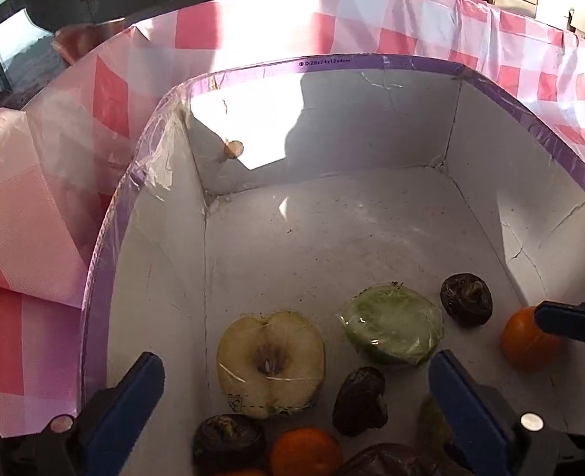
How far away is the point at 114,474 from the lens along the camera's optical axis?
0.06 m

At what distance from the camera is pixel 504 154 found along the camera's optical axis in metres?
0.21

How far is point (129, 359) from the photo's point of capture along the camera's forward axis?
115 millimetres

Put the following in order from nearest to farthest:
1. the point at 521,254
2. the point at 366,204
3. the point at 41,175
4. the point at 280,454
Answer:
the point at 41,175 → the point at 280,454 → the point at 521,254 → the point at 366,204

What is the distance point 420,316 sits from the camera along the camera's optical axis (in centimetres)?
17.6

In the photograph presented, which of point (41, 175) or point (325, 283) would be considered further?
point (325, 283)

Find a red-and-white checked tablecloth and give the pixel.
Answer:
(15, 212)

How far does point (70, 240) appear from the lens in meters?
0.12

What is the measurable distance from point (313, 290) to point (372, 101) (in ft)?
0.54

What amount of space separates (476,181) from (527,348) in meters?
0.15

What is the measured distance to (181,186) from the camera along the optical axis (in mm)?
222

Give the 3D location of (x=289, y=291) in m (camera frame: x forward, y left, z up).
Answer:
(0.232, 0.002, -0.038)

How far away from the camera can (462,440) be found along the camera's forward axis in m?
0.07

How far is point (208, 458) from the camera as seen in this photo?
135 mm

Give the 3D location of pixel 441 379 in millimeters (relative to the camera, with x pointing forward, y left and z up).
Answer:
(93, -50, -46)

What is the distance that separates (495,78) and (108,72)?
0.50 meters

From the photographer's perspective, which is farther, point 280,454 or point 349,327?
point 349,327

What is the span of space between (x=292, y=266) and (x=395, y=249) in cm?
8.2
